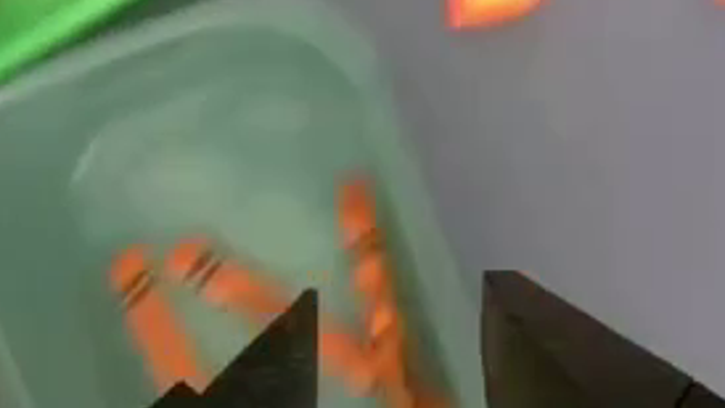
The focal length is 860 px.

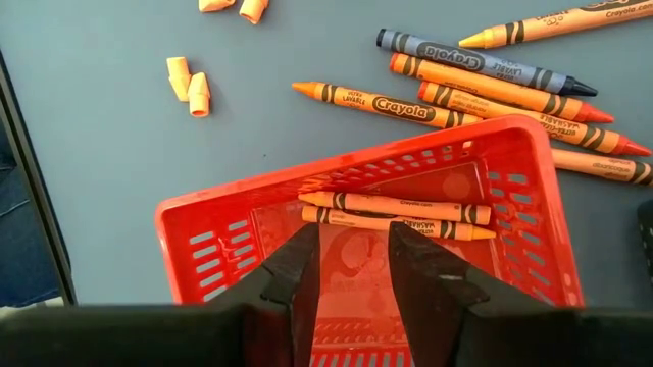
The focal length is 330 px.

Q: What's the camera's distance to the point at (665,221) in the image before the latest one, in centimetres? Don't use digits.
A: twenty-five centimetres
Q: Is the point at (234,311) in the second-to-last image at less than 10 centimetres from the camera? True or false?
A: false
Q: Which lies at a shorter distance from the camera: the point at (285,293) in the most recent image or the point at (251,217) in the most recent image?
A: the point at (285,293) in the most recent image
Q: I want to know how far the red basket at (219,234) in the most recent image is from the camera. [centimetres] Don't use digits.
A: seventeen centimetres
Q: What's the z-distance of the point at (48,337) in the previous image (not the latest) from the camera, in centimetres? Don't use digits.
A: twenty-three centimetres
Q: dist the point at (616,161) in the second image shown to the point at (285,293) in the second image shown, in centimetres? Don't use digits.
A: fourteen centimetres
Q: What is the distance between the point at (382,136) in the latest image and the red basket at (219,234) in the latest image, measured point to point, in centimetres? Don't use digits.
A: nine centimetres
